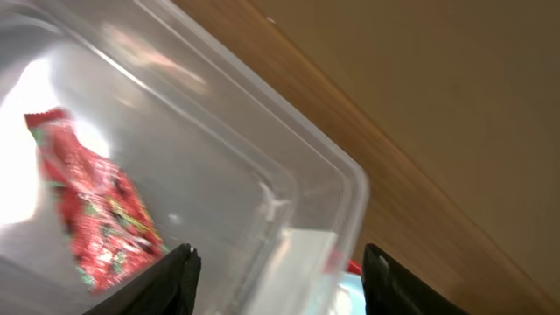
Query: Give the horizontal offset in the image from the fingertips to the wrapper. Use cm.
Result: 14.1 centimetres left
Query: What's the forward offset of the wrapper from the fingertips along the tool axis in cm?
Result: ~10.2 centimetres
